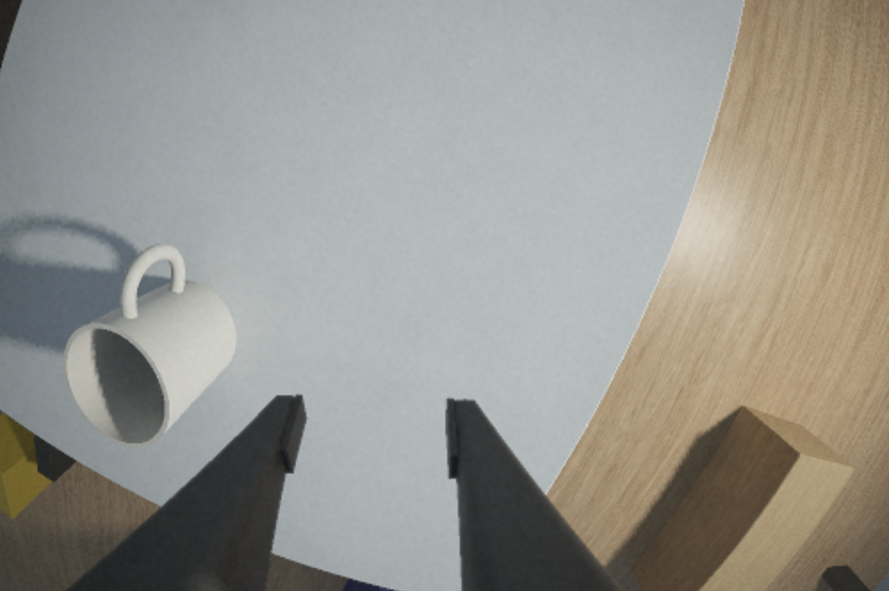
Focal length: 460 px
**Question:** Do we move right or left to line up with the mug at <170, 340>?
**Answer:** left

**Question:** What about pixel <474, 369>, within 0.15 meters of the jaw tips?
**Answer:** no

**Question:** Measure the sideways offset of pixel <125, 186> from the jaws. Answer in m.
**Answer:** 0.208 left

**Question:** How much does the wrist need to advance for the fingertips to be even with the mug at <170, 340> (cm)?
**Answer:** 10.8

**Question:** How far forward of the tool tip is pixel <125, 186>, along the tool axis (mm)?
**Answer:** 209

